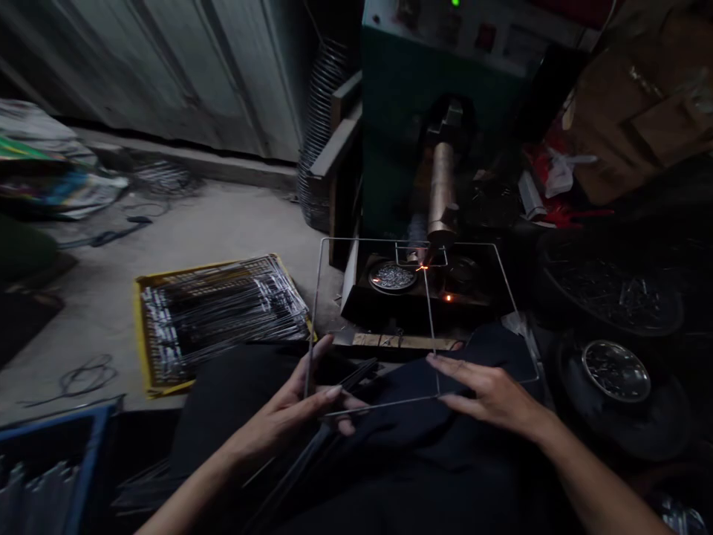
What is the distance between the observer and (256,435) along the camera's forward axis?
0.285 meters

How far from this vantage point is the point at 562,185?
1.665 ft

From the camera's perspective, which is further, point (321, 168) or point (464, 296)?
point (464, 296)

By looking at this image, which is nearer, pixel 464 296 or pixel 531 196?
pixel 531 196

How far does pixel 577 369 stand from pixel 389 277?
0.704 metres

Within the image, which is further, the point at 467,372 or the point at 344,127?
the point at 344,127

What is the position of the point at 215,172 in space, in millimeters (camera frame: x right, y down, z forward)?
(-657, -630, 1489)

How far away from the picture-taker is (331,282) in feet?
3.825

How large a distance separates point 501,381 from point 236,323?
1048 millimetres

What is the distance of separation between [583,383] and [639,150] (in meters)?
1.059

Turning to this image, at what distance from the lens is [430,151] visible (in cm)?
43.8

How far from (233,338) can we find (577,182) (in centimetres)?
133.8

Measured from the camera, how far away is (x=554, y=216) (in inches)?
26.51

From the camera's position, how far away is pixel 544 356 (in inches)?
20.85

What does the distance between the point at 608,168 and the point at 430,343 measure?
3.650ft

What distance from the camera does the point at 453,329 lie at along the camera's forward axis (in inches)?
39.35

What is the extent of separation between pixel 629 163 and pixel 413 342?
3.985 feet

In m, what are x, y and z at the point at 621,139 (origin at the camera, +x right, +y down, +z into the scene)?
(0.906, -0.608, 0.560)

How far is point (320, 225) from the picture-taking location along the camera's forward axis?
4.219 ft

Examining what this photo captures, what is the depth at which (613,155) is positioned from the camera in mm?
590

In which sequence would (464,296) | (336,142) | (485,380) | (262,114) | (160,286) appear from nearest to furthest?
(485,380)
(336,142)
(464,296)
(160,286)
(262,114)

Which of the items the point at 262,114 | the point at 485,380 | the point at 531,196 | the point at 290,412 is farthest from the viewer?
the point at 262,114

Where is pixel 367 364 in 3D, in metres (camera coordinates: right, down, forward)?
(0.028, 0.294, 0.562)
